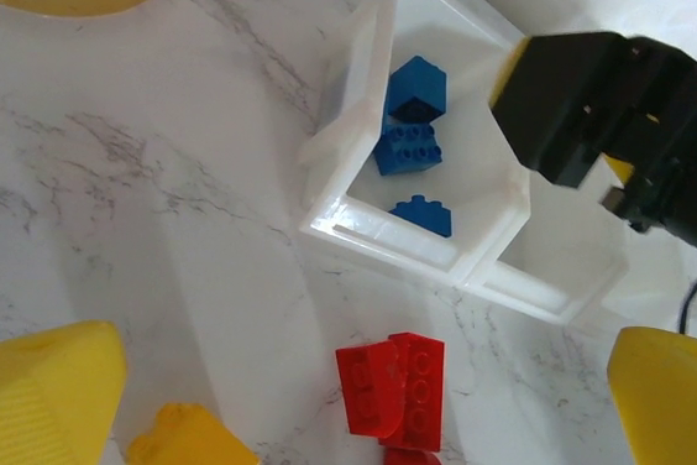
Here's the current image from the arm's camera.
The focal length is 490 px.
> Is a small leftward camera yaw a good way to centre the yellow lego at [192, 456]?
yes
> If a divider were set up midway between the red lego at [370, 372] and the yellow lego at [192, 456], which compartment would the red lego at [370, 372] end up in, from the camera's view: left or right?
right
